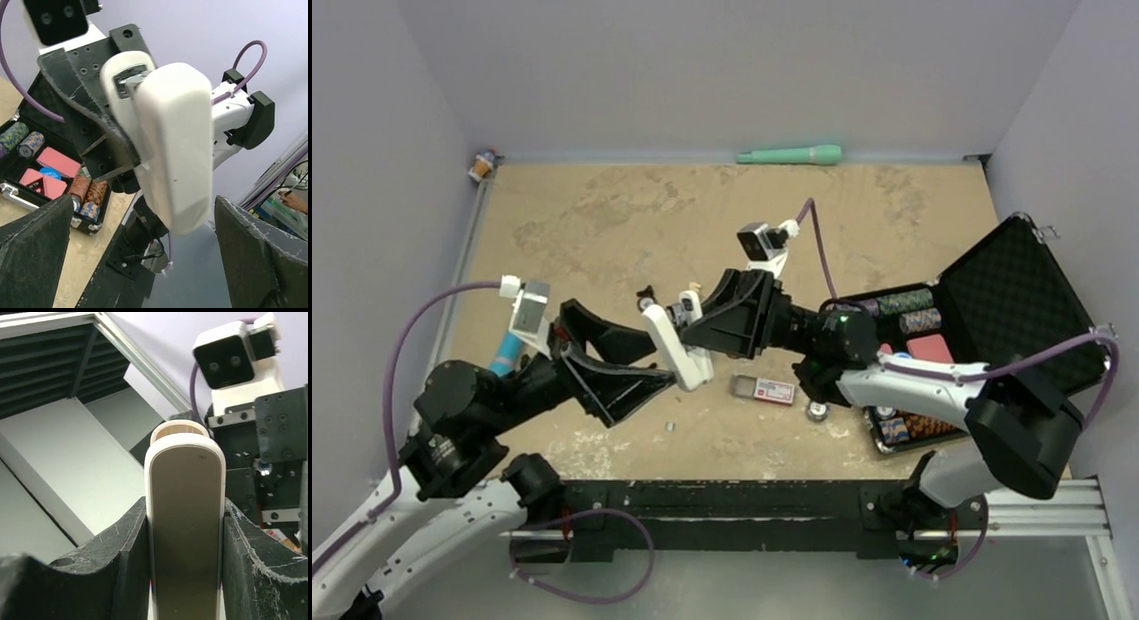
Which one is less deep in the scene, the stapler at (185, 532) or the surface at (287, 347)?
the stapler at (185, 532)
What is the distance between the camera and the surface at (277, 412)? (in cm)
around 21.1 centimetres
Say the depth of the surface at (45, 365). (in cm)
around 309.1 centimetres
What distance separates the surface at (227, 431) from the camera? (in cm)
around 24.9 centimetres
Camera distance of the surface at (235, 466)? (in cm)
around 24.3 centimetres
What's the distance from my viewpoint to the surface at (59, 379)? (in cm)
around 343.3 centimetres
